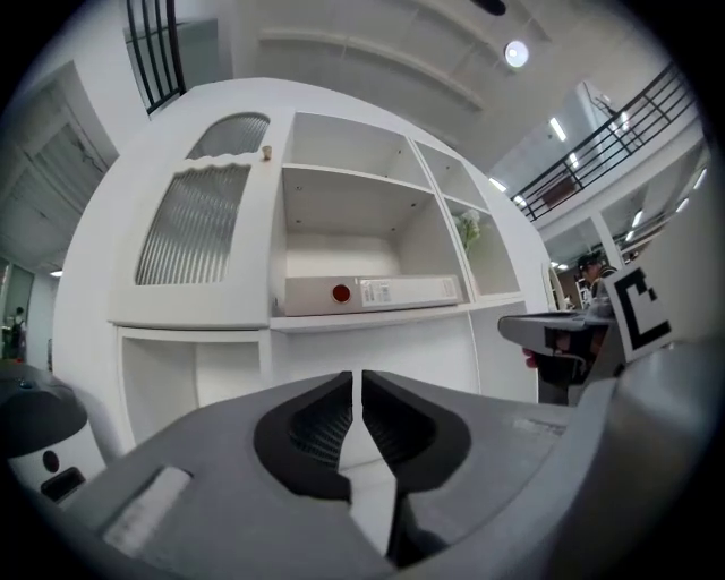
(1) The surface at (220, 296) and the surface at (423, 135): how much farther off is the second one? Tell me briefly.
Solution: That's about 95.0 cm.
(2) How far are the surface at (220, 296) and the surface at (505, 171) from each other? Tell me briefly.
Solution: 642.9 cm or so.
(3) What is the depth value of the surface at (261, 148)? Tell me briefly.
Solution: It's about 27.8 cm away.
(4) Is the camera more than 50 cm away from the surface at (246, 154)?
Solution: Nope.
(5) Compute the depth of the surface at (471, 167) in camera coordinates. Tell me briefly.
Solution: Approximately 115.8 cm.
